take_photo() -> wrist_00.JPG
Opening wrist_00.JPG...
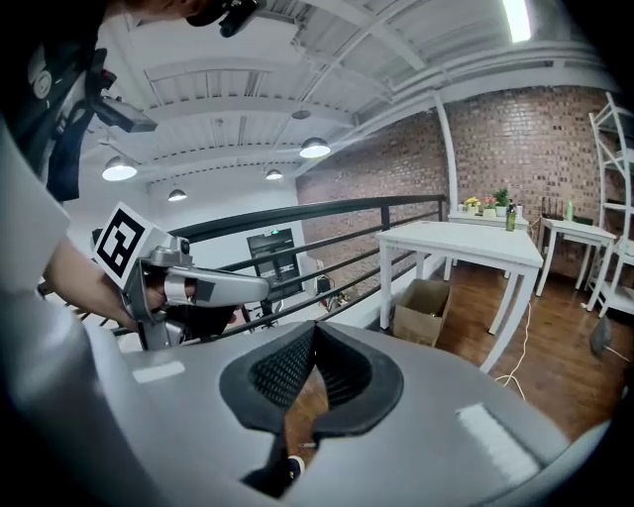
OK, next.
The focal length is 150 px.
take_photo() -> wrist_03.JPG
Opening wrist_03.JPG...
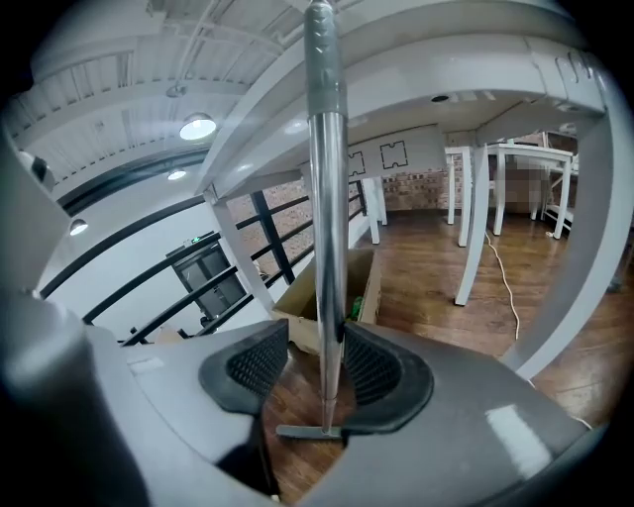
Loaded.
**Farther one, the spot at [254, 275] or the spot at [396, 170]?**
The spot at [254, 275].

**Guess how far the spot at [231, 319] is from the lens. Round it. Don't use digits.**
Sixty centimetres.

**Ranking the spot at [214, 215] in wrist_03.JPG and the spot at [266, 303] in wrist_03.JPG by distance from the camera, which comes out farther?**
The spot at [266, 303] in wrist_03.JPG.

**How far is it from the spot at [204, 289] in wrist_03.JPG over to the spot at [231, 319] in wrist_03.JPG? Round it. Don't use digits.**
Nineteen centimetres.

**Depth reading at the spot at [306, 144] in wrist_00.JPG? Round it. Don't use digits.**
One hundred fifty-three centimetres.

